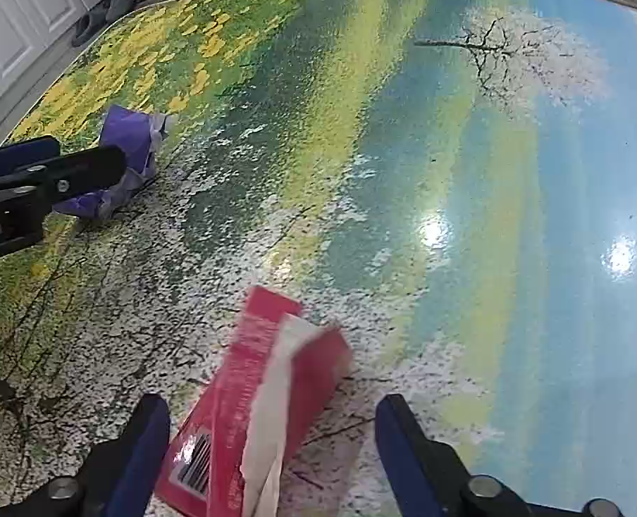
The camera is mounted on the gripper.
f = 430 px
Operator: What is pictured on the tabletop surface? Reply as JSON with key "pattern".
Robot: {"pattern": "painted scene with white blossoming trees and yellow flowers"}
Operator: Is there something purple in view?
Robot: Yes, there is a crumpled purple object on the left.
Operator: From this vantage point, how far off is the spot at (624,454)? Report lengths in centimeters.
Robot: 10.1 cm
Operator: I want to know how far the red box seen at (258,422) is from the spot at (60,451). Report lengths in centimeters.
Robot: 9.4 cm
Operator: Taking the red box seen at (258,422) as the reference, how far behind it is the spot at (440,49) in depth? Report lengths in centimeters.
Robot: 12.3 cm
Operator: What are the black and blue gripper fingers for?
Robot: Grasping and picking up objects
